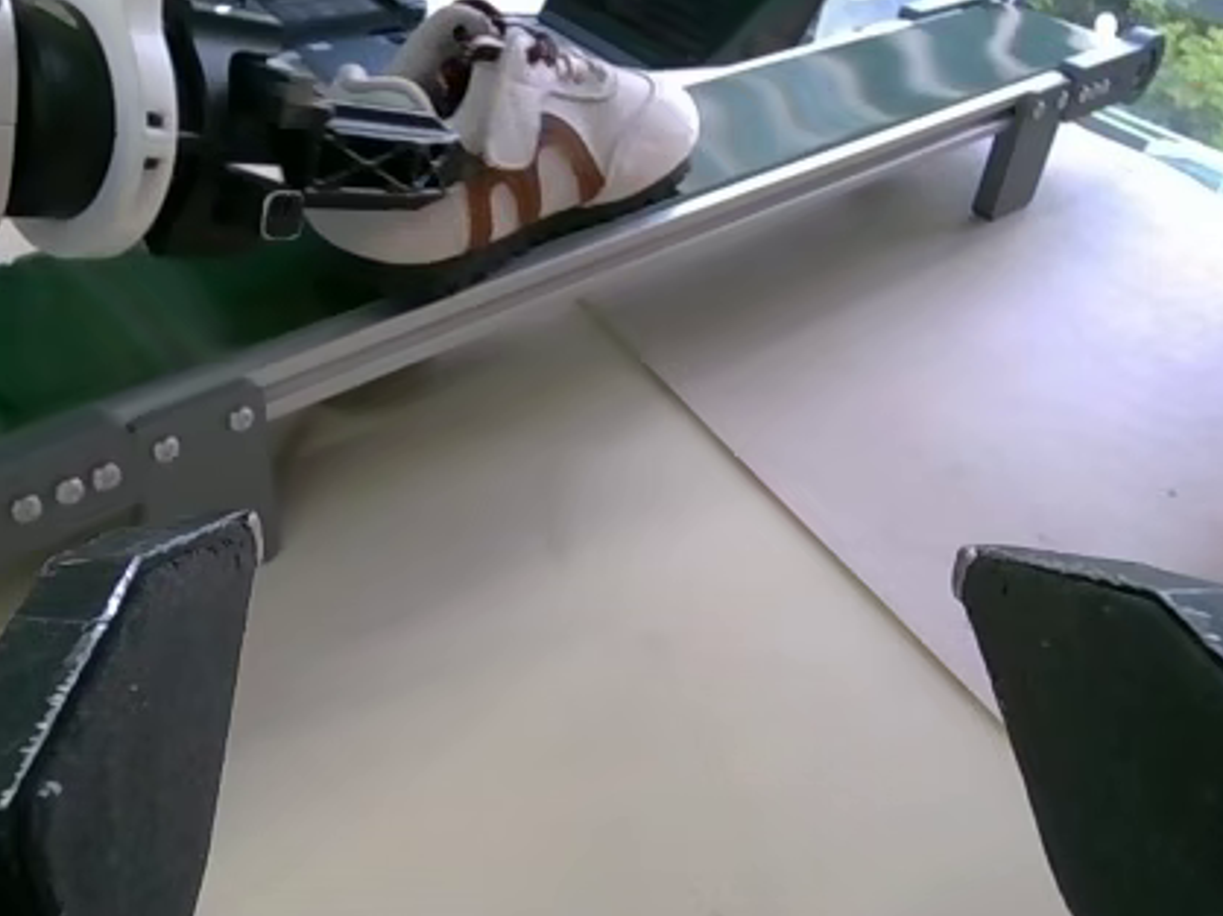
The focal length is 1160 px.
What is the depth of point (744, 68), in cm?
48.9
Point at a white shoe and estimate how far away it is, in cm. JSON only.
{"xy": [577, 139], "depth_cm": 33.6}
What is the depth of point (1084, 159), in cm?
57.4
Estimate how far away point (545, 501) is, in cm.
35.0
